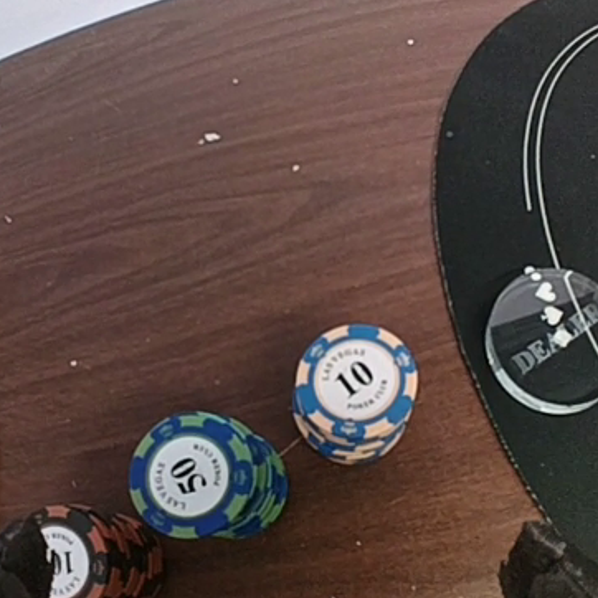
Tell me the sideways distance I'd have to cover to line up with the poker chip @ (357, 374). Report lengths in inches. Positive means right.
+1

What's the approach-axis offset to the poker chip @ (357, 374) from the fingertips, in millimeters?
87

